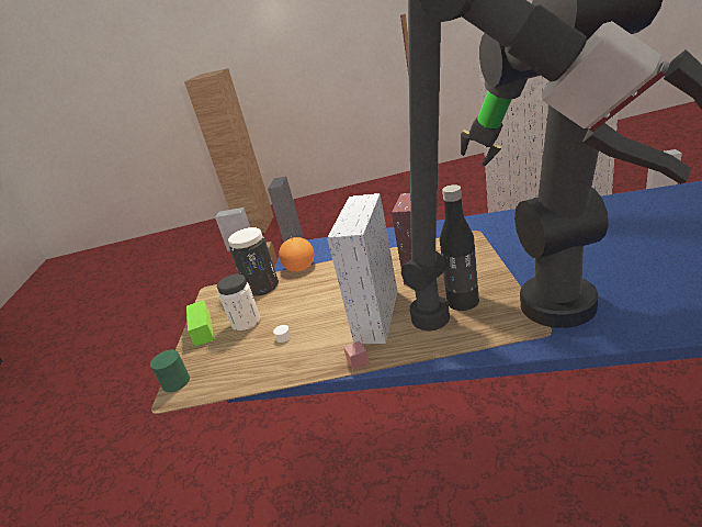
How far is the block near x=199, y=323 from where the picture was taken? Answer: 37.1 inches.
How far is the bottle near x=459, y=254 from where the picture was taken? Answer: 32.1 inches.
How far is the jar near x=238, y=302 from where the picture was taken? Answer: 36.3 inches.
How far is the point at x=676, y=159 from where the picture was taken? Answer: 19.0 inches.
